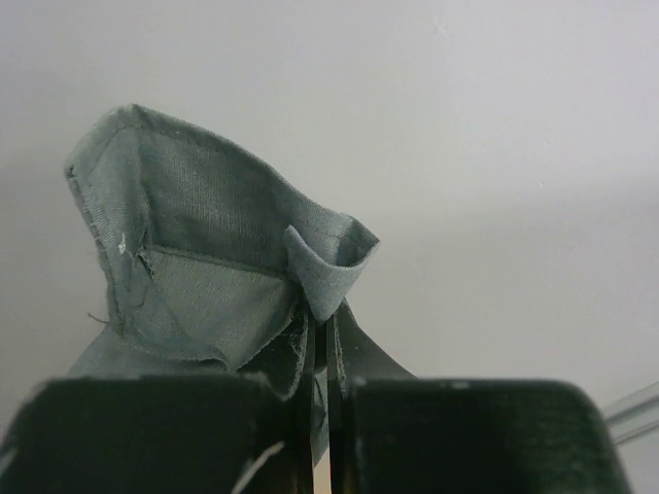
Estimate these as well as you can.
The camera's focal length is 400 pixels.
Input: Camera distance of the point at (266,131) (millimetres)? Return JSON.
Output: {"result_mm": 181}
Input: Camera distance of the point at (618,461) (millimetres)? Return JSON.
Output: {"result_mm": 30}
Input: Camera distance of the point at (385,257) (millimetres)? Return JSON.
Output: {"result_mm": 239}
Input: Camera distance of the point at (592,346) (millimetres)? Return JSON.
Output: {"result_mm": 332}
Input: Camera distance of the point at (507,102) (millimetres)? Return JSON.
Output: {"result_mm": 191}
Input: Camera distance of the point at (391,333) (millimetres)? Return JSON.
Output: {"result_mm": 284}
